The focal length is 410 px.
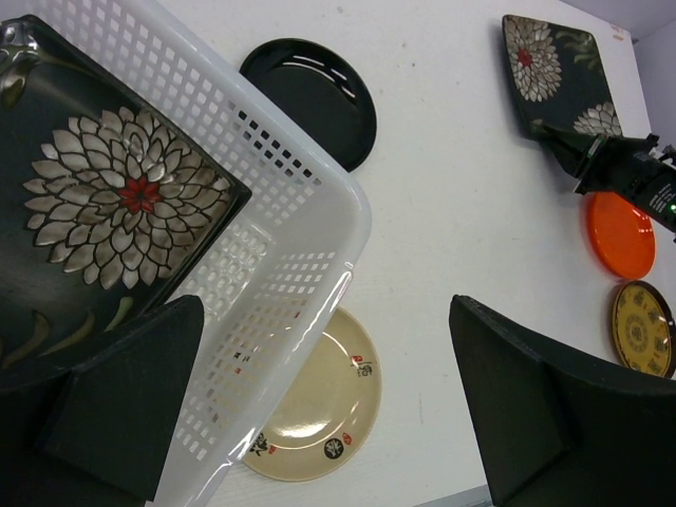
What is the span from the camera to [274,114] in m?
0.287

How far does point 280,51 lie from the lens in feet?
1.321

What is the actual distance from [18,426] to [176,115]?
0.295 m

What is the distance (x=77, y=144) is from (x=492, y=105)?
19.25 inches

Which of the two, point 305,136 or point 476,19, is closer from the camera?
point 305,136

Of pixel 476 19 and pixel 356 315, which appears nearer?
pixel 356 315

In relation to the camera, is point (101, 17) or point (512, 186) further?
point (512, 186)

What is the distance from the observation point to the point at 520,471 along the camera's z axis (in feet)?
0.306

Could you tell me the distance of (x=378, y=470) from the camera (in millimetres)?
382

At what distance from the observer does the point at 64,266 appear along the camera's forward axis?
0.266 m

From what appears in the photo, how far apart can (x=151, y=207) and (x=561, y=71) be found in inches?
24.34

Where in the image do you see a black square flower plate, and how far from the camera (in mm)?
[117, 202], 290 mm

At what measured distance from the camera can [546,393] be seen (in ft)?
0.266

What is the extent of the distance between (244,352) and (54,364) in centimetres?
21.4

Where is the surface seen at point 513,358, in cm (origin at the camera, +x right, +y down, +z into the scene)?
(4.1, 2.3, 9.6)

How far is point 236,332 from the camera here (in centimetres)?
32.4

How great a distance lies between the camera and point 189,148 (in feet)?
1.014

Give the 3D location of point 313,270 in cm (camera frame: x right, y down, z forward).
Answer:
(-2.0, 0.9, 30.7)
